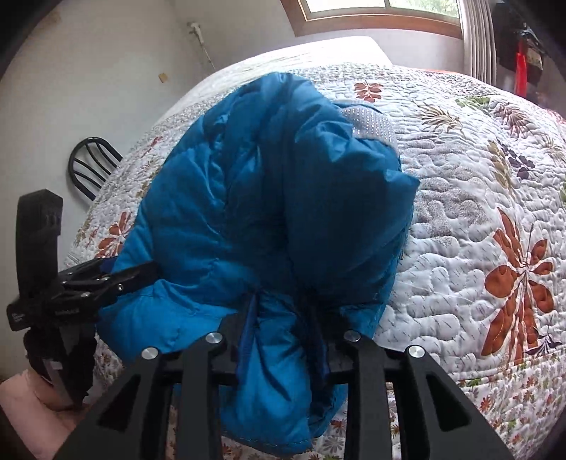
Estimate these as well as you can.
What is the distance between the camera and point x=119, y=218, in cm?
Close to 36.9 centimeters.
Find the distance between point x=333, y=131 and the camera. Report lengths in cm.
Roughly 9.1 centimeters from the viewpoint.
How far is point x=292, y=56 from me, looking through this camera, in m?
The depth is 0.626 meters.
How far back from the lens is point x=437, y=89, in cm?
Somewhere near 26.4 centimeters.
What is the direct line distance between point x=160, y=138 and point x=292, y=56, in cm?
I'd say 59.1 centimeters.
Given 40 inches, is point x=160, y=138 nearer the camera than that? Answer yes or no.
yes
